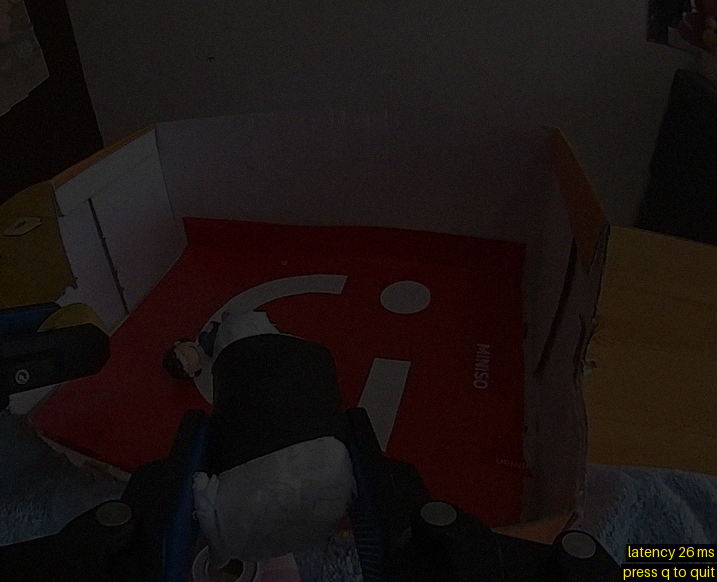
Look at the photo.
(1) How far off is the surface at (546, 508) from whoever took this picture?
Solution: From the lens, the surface at (546, 508) is about 15.5 cm away.
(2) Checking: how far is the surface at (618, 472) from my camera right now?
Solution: From the lens, the surface at (618, 472) is about 18.6 cm away.
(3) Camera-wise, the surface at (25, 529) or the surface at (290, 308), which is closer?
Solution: Checking the surface at (25, 529) against the surface at (290, 308), the one with less depth is the surface at (25, 529).
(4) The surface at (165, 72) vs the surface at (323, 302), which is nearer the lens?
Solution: Out of the surface at (165, 72) and the surface at (323, 302), closest to the camera is the surface at (323, 302).
